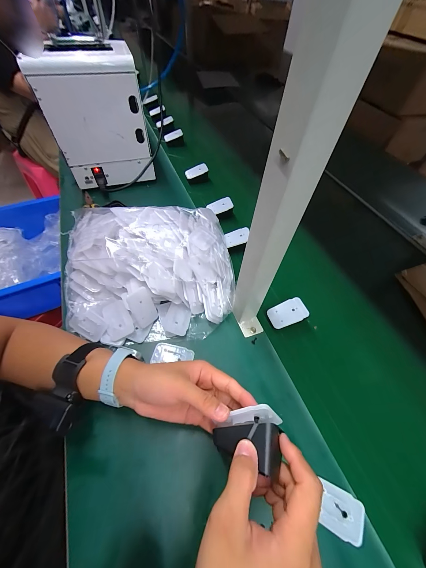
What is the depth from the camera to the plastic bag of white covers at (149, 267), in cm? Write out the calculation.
Edge pixels: (64, 279), (235, 279)
Real span across the view ≈ 33.1 cm
Apparent span = 235 - 64 = 171 px
Focal length ≈ 220 px
Distance from the camera = focal length * real span / apparent span = 220 * 33.1 / 171 = 42.6 cm
